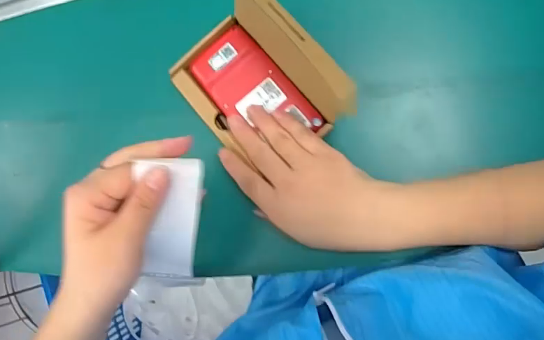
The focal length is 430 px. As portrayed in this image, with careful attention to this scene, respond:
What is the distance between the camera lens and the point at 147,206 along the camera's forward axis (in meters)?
0.245

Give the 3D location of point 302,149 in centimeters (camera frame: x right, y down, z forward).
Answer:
(2.4, -1.6, 34.1)

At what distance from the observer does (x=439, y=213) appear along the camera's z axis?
307 mm

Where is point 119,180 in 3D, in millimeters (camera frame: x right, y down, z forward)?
(-89, 8, 242)

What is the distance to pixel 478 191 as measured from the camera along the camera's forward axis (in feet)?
1.001

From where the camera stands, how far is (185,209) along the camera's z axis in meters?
0.263

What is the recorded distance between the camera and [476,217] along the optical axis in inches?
11.87

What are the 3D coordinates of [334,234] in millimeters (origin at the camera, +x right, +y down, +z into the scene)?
(47, 49, 324)

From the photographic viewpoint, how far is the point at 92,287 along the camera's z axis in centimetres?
23.5

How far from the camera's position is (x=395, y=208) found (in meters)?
0.315

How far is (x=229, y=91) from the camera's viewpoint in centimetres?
37.0

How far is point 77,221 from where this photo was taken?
0.763ft
